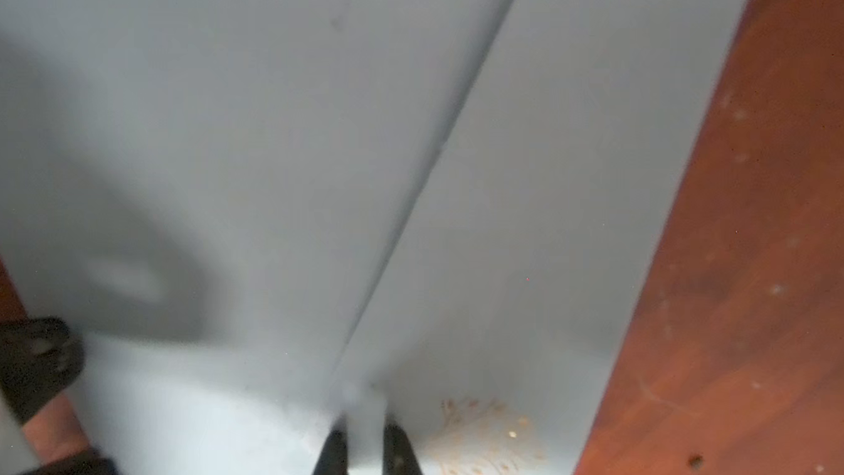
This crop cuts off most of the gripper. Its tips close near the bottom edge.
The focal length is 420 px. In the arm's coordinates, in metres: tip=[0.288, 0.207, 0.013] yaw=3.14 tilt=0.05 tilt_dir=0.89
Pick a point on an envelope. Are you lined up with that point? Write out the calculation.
Envelope: pixel (243, 42)
Spot straight below the gripper: (359, 451)
Gap right in the image: about -0.015 m
Gap up in the image: about 0.081 m
Image right, in the arm's axes = (cos(yaw), sin(yaw)) = (cos(3.14), sin(3.14)) = (-1.000, 0.002)
Image up, in the arm's axes = (-sin(yaw), cos(yaw)) = (-0.002, -1.000)
Move = gap right * image right + gap up * image up = -0.015 * (-1.000, 0.002) + 0.081 * (-0.002, -1.000) = (0.015, -0.081) m
Target = tip + move = (0.288, 0.207) + (0.015, -0.081) = (0.303, 0.126) m
Length of the move = sqrt(0.015^2 + (-0.081)^2) = 0.082 m
Lined up (within 0.02 m)? 0.082 >= 0.02, so no
